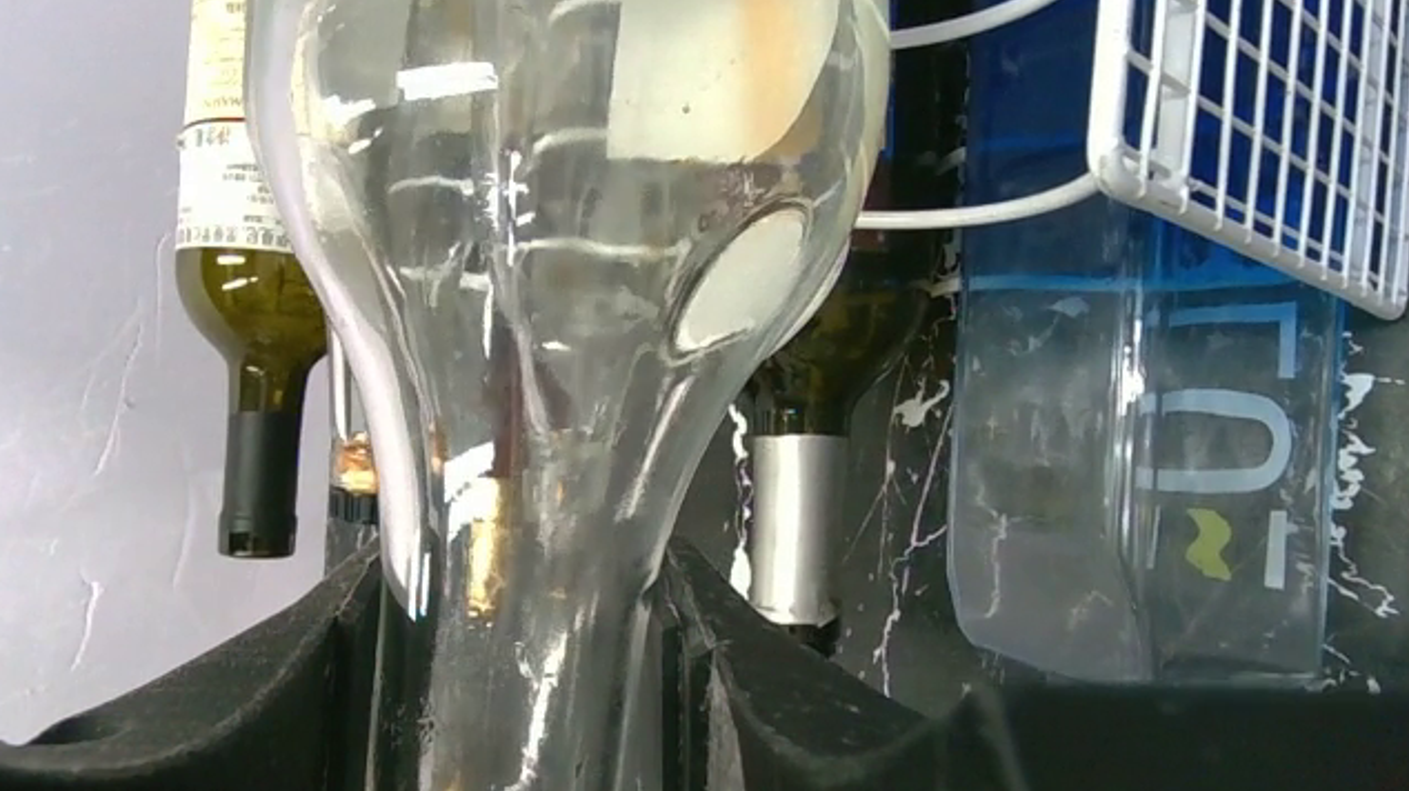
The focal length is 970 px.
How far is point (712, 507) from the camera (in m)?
0.390
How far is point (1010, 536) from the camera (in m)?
0.234
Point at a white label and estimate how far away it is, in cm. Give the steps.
Position in the image: (225, 203)
Edges: (233, 123), (233, 247)
Span in the image = 247 - 123 = 124 px
Physical span ≈ 4.4 cm
Depth = focal length × physical span / span in the image = 970 × 4.4 / 124 = 34.4 cm
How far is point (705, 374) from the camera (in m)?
0.123
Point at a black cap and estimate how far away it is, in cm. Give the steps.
Position in the image: (265, 432)
Edges: (255, 555), (264, 411)
Span in the image = √((264 - 255)² + (555 - 411)²) = 144 px
Physical span ≈ 5.6 cm
Depth = focal length × physical span / span in the image = 970 × 5.6 / 144 = 37.7 cm
